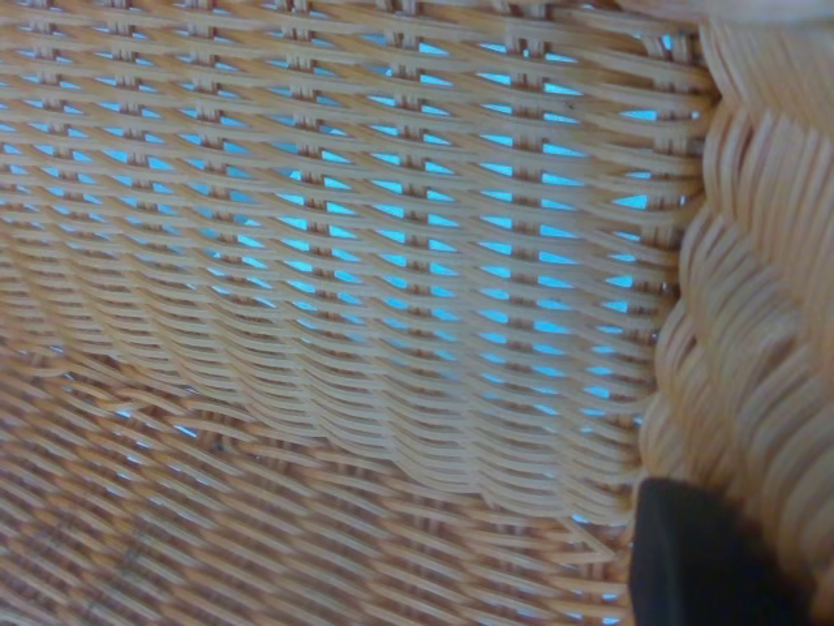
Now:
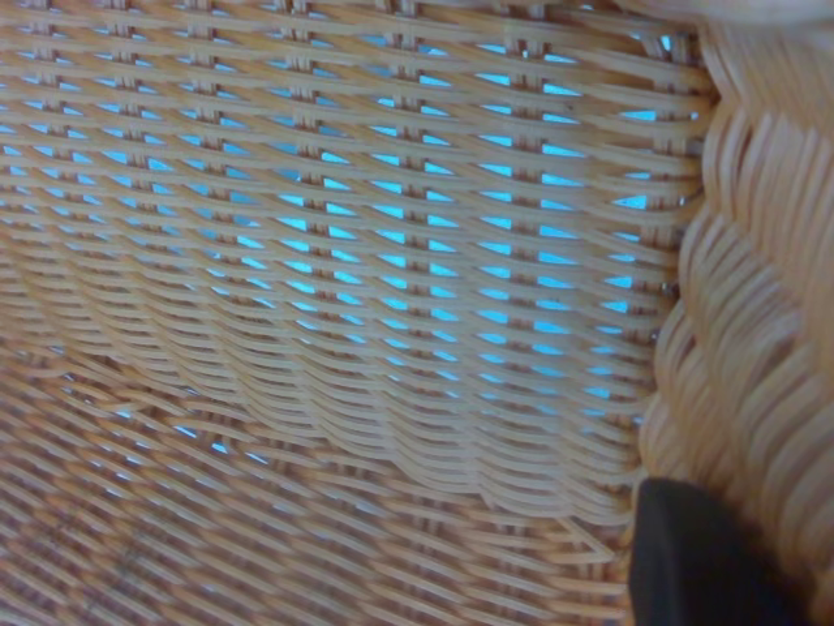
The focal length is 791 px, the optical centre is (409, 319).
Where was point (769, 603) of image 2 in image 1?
on the gripper
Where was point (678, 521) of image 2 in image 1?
on the gripper
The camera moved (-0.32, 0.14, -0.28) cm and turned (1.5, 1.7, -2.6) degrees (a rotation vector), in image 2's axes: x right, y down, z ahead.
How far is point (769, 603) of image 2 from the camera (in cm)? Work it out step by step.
In image 1: it moves with the camera, so can't triangulate
Depth ≈ 8.9 cm
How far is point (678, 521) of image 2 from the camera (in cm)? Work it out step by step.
In image 1: it moves with the camera, so can't triangulate
Depth ≈ 10.7 cm
